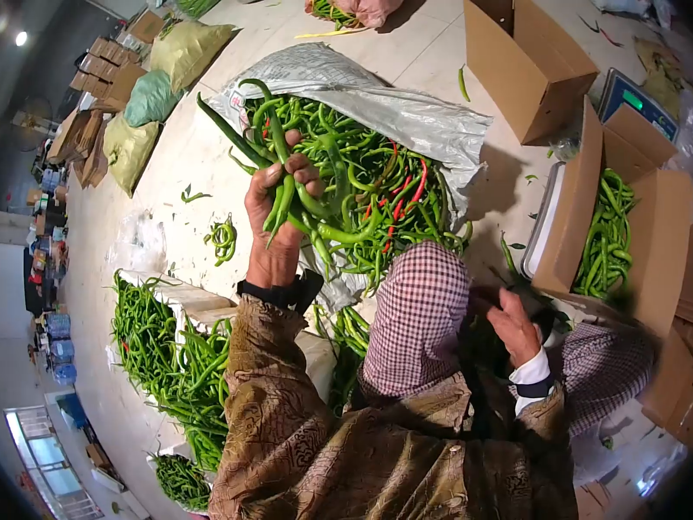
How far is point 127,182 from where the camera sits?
48.71 inches

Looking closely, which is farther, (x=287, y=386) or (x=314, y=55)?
(x=314, y=55)

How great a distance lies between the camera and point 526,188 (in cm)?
62.5

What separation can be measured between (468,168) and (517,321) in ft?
1.047

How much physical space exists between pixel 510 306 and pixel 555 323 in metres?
0.467

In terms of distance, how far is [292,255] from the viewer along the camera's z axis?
13.21 inches

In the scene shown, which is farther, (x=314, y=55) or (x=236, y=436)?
(x=314, y=55)

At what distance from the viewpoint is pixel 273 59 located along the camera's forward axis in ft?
2.128

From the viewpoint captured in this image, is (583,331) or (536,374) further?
(583,331)

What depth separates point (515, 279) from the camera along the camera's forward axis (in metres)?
0.641

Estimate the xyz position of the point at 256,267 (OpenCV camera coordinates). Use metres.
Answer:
(-0.114, 0.011, 0.326)

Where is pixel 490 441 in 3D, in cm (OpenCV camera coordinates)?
(19.5, 25.1, 26.1)

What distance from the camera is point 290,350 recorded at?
0.353m

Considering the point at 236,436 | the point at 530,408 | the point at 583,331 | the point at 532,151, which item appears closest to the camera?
the point at 236,436

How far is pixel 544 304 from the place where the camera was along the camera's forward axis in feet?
1.999

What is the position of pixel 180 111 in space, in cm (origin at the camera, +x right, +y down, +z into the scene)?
(-103.2, -90.3, 122.6)

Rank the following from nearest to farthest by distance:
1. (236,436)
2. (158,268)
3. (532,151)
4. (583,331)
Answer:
(236,436) → (583,331) → (532,151) → (158,268)

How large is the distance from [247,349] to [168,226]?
117.5cm

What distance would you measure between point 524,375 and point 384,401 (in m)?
0.222

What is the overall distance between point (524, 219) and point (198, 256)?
1.220 meters

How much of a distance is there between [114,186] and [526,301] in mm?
2635

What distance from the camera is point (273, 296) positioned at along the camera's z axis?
32.6 cm

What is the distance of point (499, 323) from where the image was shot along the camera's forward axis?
333mm
